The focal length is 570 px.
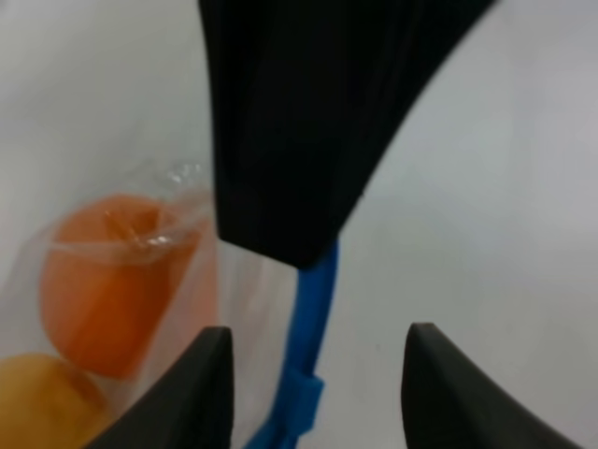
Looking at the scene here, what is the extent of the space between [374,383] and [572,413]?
0.225ft

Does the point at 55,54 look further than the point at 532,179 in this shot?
Yes

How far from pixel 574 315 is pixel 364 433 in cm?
8.7

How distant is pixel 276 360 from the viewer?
0.236m

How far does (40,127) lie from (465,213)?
0.213 metres

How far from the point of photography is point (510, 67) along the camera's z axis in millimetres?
249

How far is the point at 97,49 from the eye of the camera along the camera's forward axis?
0.298 metres

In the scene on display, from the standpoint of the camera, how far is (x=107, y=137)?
276 mm

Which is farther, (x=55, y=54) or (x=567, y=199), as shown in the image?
(x=55, y=54)

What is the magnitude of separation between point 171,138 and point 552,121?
0.166 metres

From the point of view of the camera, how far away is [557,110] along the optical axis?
0.776 ft

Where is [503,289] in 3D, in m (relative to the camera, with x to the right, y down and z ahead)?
(0.078, 0.026, 0.218)

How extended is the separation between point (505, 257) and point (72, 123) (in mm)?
213

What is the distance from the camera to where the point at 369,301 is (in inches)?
9.16

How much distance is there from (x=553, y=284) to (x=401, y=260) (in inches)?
2.25

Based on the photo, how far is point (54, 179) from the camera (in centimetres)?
27.8

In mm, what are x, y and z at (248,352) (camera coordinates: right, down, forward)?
(-21, 55, 239)

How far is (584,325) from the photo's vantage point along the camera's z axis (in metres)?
0.205

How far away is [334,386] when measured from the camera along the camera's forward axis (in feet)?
0.736

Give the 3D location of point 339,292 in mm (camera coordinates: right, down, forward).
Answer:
(18, 30, 239)

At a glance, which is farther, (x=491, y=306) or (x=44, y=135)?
(x=44, y=135)
